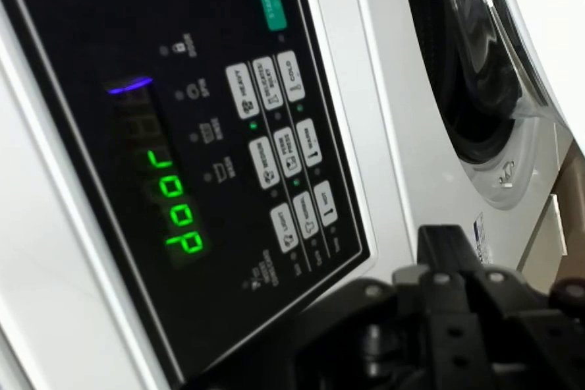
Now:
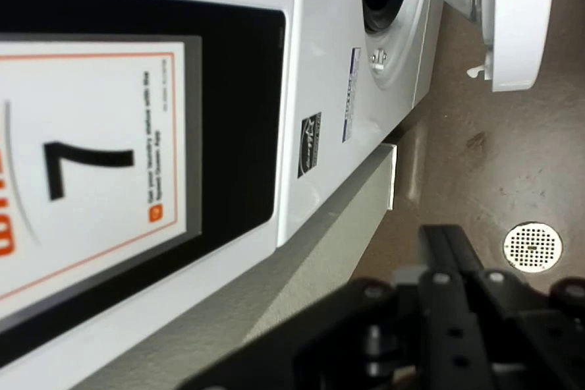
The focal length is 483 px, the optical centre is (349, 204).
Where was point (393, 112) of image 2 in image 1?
[534, 204]
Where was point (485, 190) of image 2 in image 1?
out of view
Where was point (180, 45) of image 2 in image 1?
hidden
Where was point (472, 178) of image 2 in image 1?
out of view
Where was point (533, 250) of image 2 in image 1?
out of view
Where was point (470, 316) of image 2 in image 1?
on the gripper
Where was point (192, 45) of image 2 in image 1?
hidden
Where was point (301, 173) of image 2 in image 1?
hidden
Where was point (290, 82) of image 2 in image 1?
hidden
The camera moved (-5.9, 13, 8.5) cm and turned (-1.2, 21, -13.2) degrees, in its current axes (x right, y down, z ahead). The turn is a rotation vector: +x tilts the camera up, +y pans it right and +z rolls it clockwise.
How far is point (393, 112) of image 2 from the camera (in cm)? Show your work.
In image 1: (534, 204)
Lens distortion: small
With the camera's turn undone = (534, 204) rotated by (1.2, -21, 13.2) degrees = (347, 214)
Shift in y = 214 − 112 = 102 px
Pixels from centre = 214 − 204 = 10 px
Depth = (focal length × move down − pixels from centre × move ahead) / shift = (483 × 13 − 10 × 8.5) / 102 = (6279 − 85) / 102 = 6194 / 102 = 60.7 cm
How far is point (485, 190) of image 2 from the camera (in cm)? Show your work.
In image 1: out of view, so can't triangulate
Estimated depth ≈ 110.3 cm
